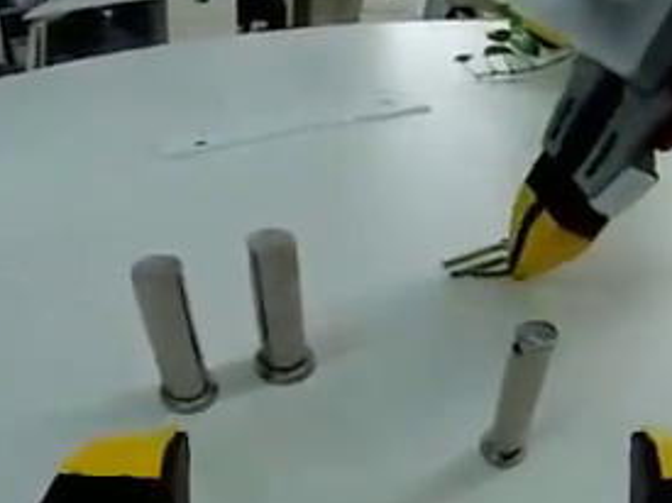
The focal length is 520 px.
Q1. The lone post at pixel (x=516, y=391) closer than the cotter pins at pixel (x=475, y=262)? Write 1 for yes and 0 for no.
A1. 1

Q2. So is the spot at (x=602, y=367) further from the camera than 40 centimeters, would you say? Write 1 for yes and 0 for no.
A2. 0

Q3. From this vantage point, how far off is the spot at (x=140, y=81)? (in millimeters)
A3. It's roughly 681 millimeters from the lens.

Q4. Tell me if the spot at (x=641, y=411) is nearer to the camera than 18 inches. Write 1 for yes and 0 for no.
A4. 1

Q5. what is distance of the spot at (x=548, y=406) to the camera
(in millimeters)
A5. The depth is 205 millimeters.

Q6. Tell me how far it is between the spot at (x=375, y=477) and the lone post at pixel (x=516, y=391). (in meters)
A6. 0.063 meters or so.

